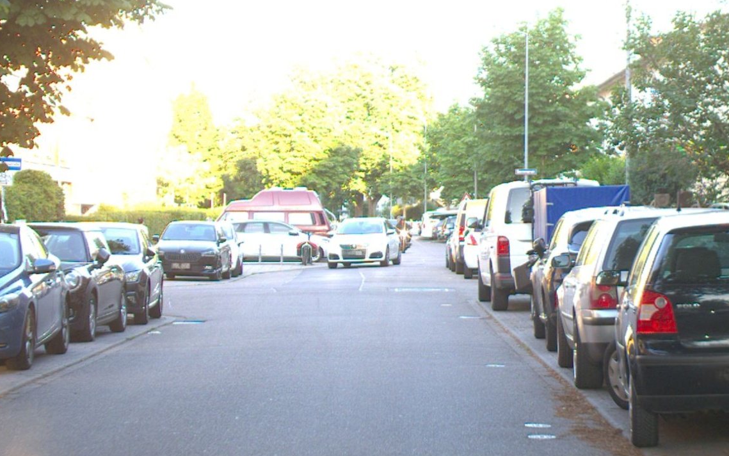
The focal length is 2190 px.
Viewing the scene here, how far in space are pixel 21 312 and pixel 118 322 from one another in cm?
646

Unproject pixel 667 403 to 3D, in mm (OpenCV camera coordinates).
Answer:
(1850, 1062, 13347)

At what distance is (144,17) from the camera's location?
33220 mm

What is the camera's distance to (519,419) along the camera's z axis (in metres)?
16.1

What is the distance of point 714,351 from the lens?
13315mm

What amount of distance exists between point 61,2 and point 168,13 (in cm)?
351

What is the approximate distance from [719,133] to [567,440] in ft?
84.0

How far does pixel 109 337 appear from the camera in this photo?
86.8 ft

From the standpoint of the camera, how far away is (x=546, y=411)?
54.6 ft

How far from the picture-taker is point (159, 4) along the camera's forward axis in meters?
32.7

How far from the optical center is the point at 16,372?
20.9 metres

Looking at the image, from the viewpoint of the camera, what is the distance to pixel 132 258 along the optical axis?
28636 mm

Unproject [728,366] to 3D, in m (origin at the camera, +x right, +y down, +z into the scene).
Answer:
(2.20, 0.83, 13.22)

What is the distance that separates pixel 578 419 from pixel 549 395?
211 cm

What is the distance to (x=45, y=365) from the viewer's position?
2121 centimetres

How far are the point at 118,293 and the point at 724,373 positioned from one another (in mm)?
14669

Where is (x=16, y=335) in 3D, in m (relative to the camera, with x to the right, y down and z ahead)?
(-3.28, 1.00, 20.70)
